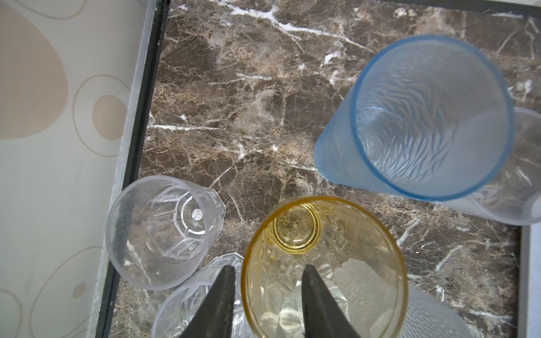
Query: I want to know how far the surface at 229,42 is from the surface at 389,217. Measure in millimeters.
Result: 291
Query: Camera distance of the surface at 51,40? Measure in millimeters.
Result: 191
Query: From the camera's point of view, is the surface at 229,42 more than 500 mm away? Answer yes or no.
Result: No.
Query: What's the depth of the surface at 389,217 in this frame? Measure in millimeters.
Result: 231
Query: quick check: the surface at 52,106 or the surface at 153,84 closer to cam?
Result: surface at 52,106
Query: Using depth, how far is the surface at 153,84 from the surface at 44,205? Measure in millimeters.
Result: 176
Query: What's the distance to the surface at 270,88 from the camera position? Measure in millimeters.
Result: 246
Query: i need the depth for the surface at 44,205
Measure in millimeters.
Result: 205
